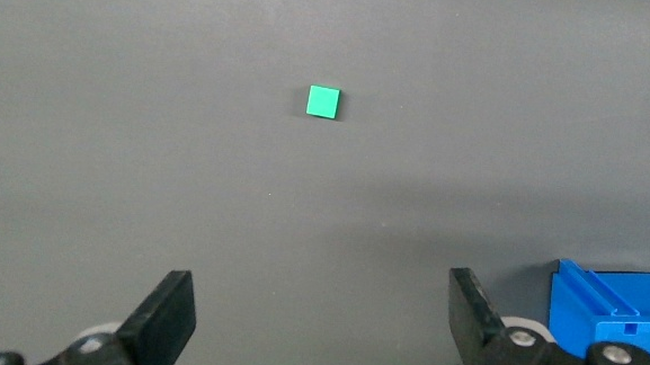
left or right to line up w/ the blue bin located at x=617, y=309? Right, no doubt.
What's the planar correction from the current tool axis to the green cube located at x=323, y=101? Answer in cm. You'd move 2.4 cm left and 6.7 cm up.
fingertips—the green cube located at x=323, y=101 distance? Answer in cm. That's about 39.7 cm.
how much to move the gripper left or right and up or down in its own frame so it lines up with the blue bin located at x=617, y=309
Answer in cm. Move the gripper 29.7 cm right and 15.3 cm down.
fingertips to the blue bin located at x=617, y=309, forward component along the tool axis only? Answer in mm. 289 mm in the pointing direction.
